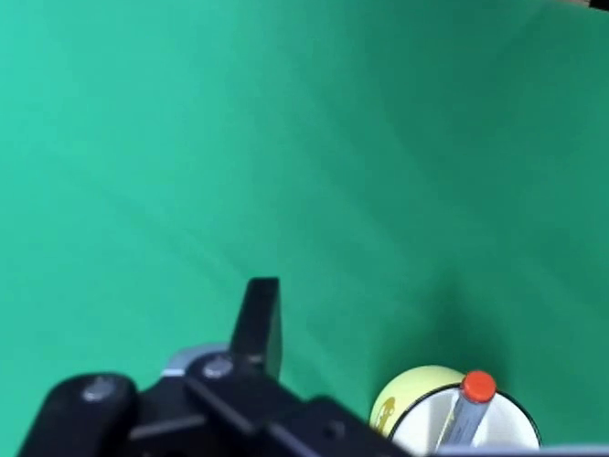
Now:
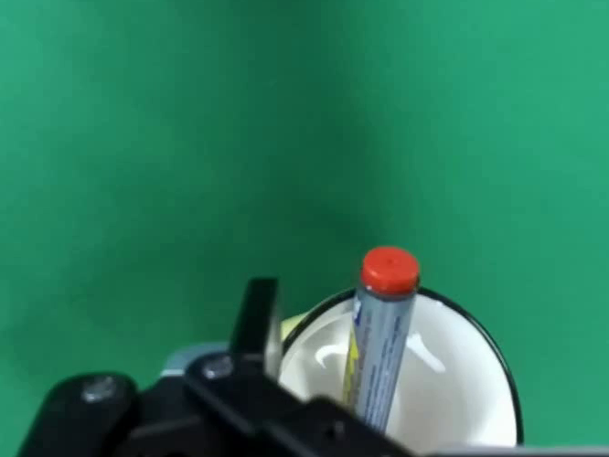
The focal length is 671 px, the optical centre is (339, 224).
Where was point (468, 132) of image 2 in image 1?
[591, 261]
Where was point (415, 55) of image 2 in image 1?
[567, 199]
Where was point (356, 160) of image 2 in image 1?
[501, 268]
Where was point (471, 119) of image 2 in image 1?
[597, 251]
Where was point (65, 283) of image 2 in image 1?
[310, 311]
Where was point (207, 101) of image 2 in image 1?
[413, 215]
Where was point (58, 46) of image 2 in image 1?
[334, 169]
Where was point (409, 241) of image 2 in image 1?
[523, 329]
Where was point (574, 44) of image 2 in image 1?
out of view
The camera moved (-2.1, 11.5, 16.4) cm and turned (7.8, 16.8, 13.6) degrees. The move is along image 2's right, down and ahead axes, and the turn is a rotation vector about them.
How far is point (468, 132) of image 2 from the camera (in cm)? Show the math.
Match in image 1: (591, 261)
Lens distortion: small
With the camera's turn undone = (591, 261) rotated by (-7.8, -16.8, -13.6) degrees = (398, 313)
Parallax in y = 313 − 132 = 181 px
Pixels from centre = 313 − 224 = 89 px
Depth = (focal length × move down − pixels from centre × move ahead) ÷ parallax = (671 × 11.5 − 89 × 16.4) ÷ 181 = (7716.5 − 1459.6) ÷ 181 = 6256.9 ÷ 181 = 34.6 cm
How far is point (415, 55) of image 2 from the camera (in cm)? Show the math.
Match in image 1: (567, 199)
Lens distortion: small
With the camera's turn undone = (567, 199) rotated by (-7.8, -16.8, -13.6) degrees = (363, 262)
Parallax in y = 262 − 55 = 207 px
Pixels from centre = 262 − 224 = 38 px
Depth = (focal length × move down − pixels from centre × move ahead) ÷ parallax = (671 × 11.5 − 38 × 16.4) ÷ 207 = (7716.5 − 623.2) ÷ 207 = 7093.3 ÷ 207 = 34.3 cm
